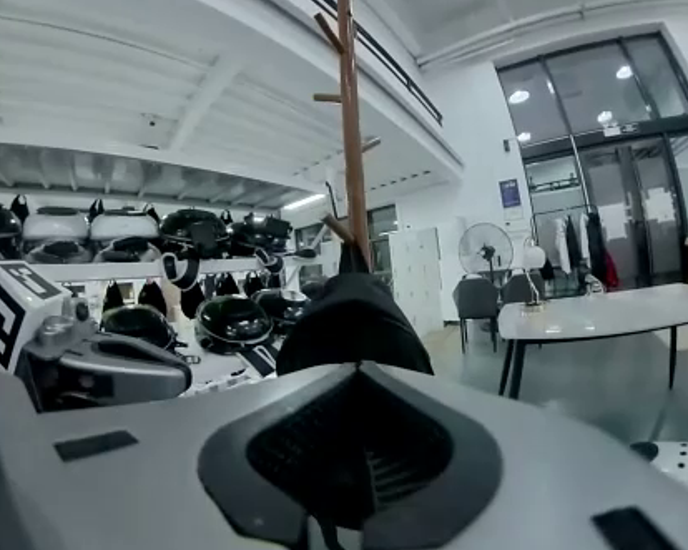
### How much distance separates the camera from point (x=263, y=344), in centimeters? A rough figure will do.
113 cm

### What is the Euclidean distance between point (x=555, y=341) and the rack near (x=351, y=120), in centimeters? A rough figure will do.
107 cm

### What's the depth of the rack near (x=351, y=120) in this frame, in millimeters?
404 mm

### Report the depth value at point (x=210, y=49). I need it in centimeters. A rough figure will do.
125 cm

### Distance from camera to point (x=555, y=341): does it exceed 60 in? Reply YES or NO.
NO

